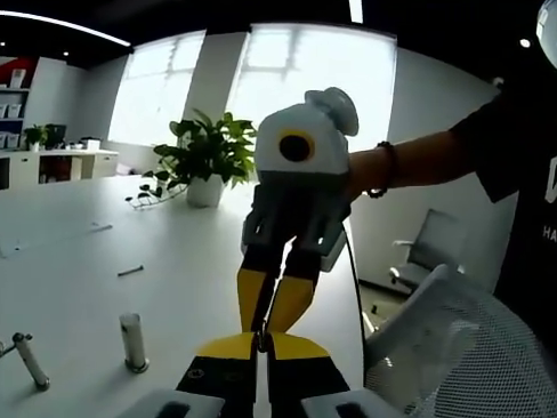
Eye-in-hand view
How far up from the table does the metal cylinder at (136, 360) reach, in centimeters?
I'd say 6.4 centimetres.
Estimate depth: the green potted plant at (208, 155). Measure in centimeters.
Maybe 79.2 centimetres.
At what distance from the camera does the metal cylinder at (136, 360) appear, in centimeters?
About 18.2 centimetres.
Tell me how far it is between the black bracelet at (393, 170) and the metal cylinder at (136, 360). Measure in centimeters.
I get 35.9 centimetres.
